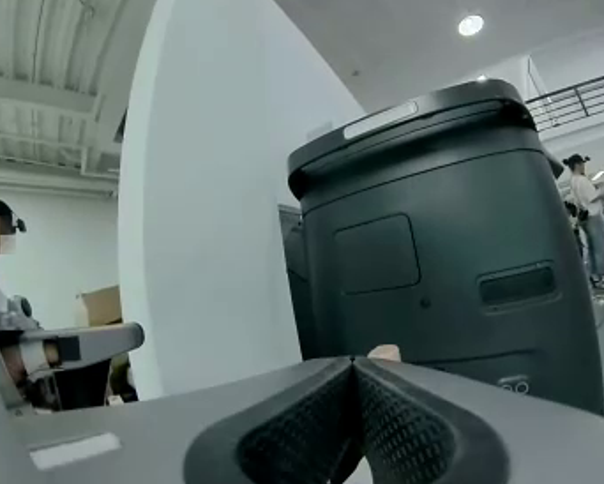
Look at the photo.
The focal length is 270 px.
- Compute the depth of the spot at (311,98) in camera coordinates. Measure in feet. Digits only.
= 7.9
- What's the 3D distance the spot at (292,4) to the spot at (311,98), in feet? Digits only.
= 7.4
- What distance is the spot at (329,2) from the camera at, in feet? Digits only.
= 10.4
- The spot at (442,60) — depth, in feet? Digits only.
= 14.3
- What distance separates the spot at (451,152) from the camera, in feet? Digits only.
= 1.3
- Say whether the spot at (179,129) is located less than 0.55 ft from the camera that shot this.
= Nope.
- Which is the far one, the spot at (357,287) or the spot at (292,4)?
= spot at (292,4)
